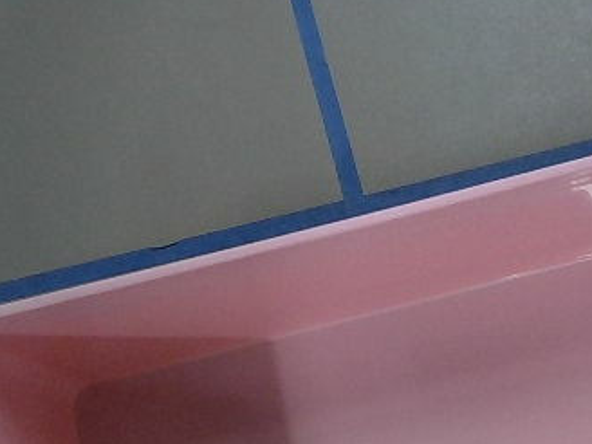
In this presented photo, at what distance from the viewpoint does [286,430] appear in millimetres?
369

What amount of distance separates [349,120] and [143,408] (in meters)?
0.170

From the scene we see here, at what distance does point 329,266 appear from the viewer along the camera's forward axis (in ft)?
1.041

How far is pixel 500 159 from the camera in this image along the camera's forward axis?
1.302 ft

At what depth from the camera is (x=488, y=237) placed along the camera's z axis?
326 mm

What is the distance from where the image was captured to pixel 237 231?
40.6 cm

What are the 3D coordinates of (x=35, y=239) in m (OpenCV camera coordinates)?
(-0.129, 0.009, 0.421)

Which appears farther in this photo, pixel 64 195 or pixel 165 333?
pixel 64 195

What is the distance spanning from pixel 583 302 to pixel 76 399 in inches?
9.28

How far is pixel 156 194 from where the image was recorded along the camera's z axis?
1.374ft

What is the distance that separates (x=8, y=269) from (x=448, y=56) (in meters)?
0.242

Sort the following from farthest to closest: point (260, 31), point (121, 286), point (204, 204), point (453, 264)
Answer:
point (260, 31), point (204, 204), point (453, 264), point (121, 286)

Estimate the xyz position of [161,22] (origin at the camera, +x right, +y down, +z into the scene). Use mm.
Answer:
(-70, -104, 450)

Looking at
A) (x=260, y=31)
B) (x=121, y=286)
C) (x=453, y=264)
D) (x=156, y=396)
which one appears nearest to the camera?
(x=121, y=286)

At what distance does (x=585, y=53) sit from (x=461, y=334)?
0.155m

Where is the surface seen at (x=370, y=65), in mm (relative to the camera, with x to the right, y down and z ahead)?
(38, -78, 424)

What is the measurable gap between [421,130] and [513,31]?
0.230 ft

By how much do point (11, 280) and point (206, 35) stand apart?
6.25 inches

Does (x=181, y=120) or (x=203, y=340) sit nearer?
(x=203, y=340)

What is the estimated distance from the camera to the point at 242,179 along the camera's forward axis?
1.359 ft

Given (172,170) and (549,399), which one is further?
(172,170)

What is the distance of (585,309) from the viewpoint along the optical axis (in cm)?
36.5

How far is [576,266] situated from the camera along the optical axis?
1.221 feet
